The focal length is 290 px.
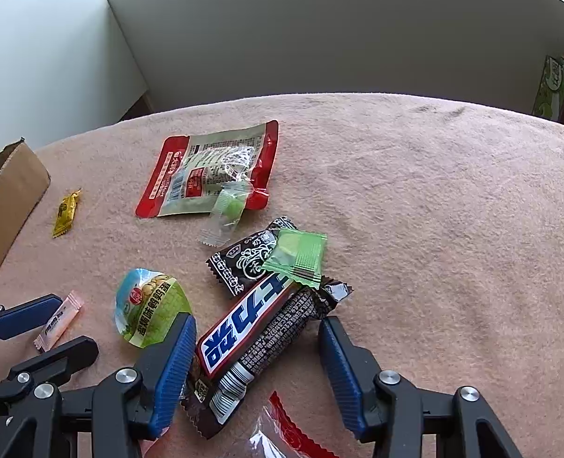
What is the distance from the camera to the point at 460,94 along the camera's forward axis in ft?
1.912

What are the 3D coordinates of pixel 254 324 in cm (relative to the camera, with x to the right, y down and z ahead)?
(-1.1, 3.7, 10.9)

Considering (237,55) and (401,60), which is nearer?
(401,60)

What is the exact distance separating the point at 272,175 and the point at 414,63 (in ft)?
2.004

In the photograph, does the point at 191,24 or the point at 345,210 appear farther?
the point at 191,24

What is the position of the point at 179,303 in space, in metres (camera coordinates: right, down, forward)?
(-0.047, 0.034, 0.123)

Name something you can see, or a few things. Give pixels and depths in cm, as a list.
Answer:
- pink candy (59,321): 13.6 cm
- blue-and-brown chocolate bar (252,326): 10.8 cm

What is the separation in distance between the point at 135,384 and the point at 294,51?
0.709 meters

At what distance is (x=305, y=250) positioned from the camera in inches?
5.38

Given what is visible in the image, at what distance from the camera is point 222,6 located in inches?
20.11

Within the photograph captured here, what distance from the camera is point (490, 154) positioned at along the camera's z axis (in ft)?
0.574

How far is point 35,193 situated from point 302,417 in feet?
1.077

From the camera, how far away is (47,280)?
0.165 m

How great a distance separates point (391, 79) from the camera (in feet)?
1.985

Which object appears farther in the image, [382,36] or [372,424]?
[382,36]

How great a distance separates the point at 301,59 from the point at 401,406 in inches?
27.96

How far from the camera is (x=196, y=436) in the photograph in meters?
0.097

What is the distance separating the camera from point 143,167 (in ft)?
0.732
